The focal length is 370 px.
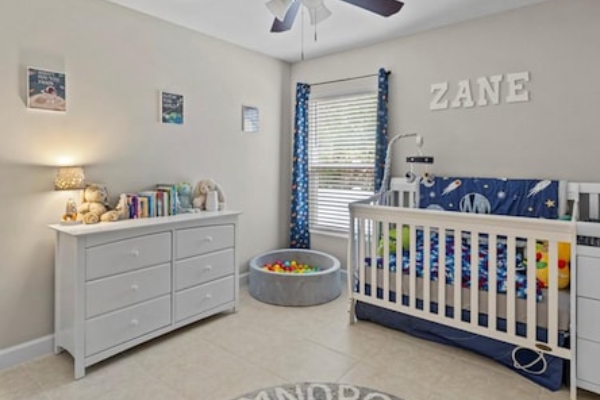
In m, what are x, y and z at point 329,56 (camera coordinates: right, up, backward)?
(0.30, 1.52, -3.76)

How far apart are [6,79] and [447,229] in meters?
2.80

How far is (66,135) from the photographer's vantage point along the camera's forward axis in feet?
7.61

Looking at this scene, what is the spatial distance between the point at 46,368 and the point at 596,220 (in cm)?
348

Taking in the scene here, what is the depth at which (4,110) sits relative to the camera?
2043 mm

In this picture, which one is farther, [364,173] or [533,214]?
[364,173]

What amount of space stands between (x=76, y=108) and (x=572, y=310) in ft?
10.2

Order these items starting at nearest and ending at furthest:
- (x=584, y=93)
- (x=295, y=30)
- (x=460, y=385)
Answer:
1. (x=460, y=385)
2. (x=584, y=93)
3. (x=295, y=30)

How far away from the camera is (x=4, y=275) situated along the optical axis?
7.05 ft

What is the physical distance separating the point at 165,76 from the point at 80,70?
65 cm

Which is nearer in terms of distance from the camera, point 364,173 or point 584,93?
point 584,93

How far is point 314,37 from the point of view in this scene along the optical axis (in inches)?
126

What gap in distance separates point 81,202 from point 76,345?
0.88 meters

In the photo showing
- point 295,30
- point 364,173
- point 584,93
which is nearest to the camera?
point 584,93

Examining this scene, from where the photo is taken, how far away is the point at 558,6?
2.54 m

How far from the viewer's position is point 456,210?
3035 mm

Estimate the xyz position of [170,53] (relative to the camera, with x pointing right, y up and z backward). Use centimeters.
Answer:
(-105, 120, -286)

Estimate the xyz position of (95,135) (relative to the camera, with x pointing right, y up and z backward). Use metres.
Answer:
(-1.42, 0.45, -2.47)

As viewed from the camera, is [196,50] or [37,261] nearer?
[37,261]

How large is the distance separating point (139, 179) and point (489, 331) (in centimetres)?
254

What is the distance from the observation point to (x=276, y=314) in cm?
299

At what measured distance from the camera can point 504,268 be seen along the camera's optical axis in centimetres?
237

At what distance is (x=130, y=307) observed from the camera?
2.31 metres
